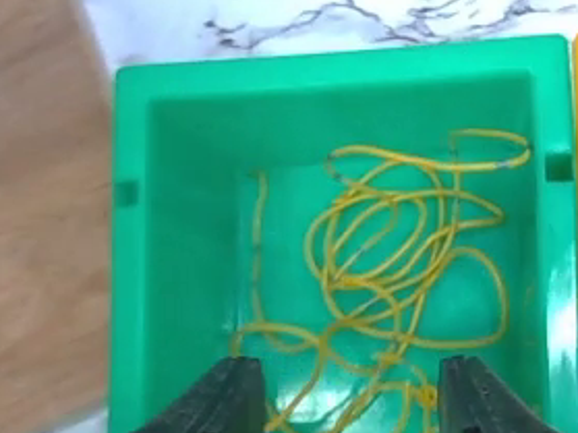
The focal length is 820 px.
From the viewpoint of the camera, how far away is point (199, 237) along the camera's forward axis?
250mm

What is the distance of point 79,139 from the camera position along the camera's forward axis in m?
0.303

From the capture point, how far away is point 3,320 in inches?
11.72

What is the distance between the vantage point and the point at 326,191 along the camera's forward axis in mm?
283

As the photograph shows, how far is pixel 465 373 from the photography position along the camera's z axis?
126 mm

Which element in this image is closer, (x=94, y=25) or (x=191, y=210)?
(x=191, y=210)

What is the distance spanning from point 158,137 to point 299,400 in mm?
103

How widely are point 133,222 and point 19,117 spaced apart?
0.116m

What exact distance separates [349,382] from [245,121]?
9.5 cm

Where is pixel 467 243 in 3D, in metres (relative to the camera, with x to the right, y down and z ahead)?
(0.060, 0.009, 0.269)

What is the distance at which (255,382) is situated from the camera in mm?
131

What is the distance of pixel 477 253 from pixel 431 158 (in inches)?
1.45

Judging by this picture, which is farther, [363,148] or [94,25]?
[94,25]

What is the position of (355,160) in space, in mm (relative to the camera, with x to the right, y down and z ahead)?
(22, -18, 273)

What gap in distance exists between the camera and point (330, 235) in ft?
0.911

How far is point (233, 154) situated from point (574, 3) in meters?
0.132

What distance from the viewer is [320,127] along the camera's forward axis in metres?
0.242

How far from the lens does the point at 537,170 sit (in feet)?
0.644

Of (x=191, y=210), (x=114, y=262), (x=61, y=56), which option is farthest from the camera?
(x=61, y=56)

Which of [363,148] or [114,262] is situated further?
[363,148]

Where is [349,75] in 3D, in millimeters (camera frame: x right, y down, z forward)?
(16, -36, 211)

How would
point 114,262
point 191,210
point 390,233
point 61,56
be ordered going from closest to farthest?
1. point 114,262
2. point 191,210
3. point 390,233
4. point 61,56
